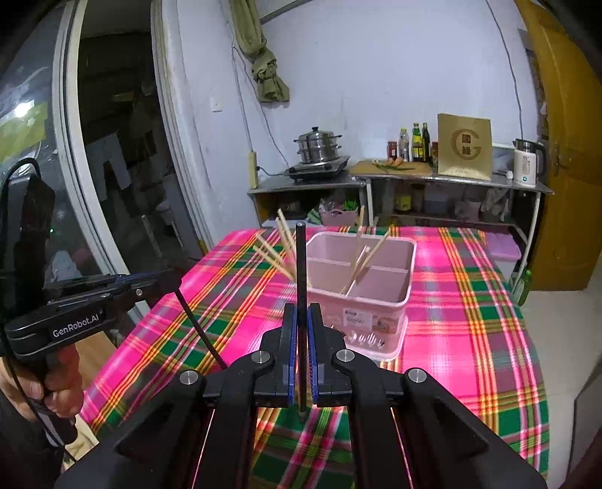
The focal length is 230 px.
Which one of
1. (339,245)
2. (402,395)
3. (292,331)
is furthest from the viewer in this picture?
(339,245)

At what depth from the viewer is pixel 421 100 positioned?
43.02 inches

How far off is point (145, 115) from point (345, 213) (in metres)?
2.787

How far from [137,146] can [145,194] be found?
65.6cm

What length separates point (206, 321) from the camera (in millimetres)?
420

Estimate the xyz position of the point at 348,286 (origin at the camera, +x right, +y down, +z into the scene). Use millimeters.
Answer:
(63, 44, 293)

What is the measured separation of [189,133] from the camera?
1.022 m

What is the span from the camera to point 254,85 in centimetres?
131.7

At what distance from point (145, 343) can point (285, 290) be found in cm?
32.6

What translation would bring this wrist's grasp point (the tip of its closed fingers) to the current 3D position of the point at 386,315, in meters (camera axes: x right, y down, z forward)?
(0.098, 0.035, 0.115)

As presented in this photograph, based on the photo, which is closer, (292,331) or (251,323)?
(292,331)

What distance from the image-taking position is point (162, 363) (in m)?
0.333

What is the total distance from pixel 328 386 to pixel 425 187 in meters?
1.513

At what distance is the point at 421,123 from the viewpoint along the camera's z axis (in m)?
1.174

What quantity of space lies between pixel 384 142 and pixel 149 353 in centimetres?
162.0

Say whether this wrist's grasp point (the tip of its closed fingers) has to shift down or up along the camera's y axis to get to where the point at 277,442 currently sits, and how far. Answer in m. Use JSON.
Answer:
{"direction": "down", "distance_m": 0.190}

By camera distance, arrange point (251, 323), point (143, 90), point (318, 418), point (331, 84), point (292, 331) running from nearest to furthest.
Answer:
point (292, 331) < point (318, 418) < point (251, 323) < point (331, 84) < point (143, 90)

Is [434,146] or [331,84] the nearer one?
[434,146]

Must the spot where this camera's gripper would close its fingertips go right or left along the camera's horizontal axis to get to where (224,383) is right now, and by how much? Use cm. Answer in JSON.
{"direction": "left", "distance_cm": 2.5}

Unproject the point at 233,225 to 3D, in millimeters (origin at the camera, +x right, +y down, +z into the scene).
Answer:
(-401, -164, 1373)

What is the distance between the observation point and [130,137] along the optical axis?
6.530 ft

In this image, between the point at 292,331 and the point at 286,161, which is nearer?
the point at 292,331

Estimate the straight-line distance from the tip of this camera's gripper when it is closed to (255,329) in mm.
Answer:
285

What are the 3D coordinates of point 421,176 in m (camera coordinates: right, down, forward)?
(0.585, -0.364, 0.960)

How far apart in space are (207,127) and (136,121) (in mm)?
2000

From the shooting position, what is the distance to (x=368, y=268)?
281mm

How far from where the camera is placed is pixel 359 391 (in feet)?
0.198
